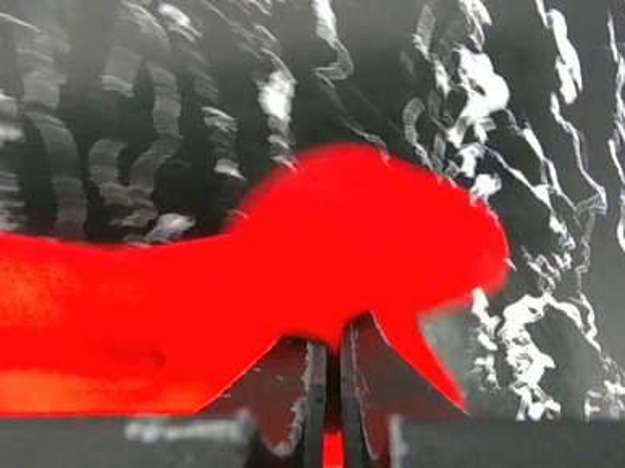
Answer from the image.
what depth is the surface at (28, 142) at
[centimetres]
40 centimetres
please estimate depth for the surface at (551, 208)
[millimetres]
370 millimetres
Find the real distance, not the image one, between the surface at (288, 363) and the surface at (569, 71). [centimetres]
34 centimetres
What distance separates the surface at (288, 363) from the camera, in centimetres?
10 centimetres
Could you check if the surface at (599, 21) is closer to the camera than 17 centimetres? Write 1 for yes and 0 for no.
0
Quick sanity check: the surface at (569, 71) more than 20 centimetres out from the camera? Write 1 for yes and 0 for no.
1
